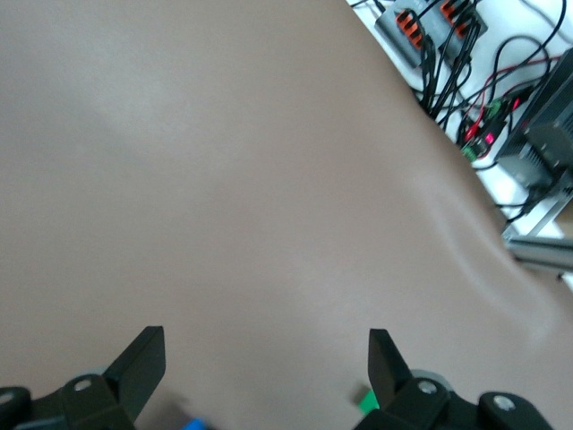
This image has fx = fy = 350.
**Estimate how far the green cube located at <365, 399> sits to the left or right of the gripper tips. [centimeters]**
From here, 12.8 centimeters to the right.

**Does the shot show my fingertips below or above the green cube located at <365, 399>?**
In the shot, the fingertips are above the green cube located at <365, 399>.

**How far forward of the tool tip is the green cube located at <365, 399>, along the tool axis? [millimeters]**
Looks like 348 millimeters.

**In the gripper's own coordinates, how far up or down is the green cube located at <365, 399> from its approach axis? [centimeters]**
Move the gripper 24.9 centimeters down.

